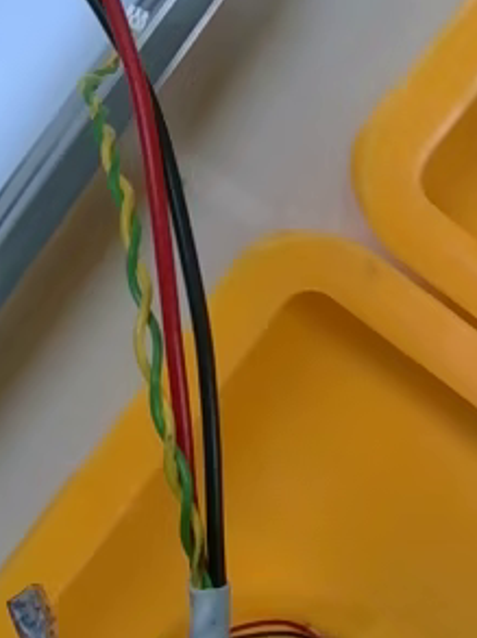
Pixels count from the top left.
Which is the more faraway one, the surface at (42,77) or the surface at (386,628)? the surface at (386,628)
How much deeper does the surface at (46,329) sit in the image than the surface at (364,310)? 71 mm
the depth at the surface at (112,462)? 218 mm
